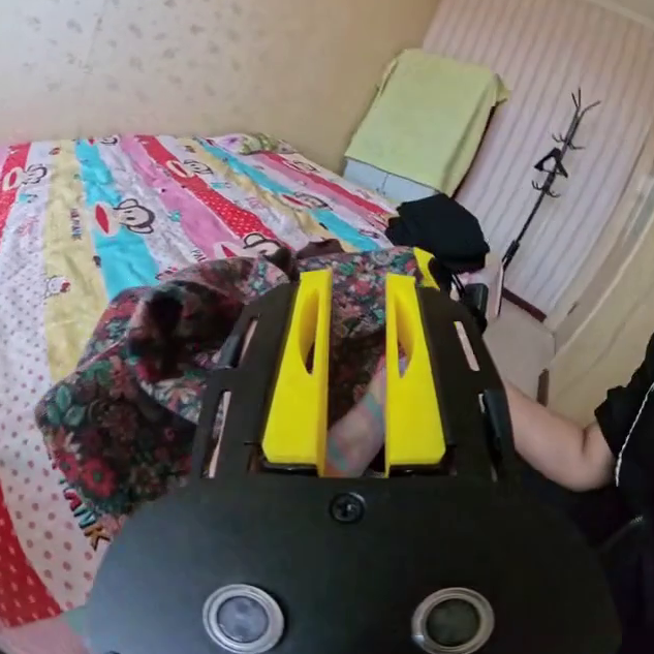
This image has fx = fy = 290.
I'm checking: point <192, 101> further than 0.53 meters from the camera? yes
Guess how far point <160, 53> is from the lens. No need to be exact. around 0.9 meters
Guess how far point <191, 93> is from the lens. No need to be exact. around 1.2 meters
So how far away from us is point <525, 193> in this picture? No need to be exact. around 2.0 meters
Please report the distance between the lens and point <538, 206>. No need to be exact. around 1.9 meters
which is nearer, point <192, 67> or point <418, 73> point <192, 67>
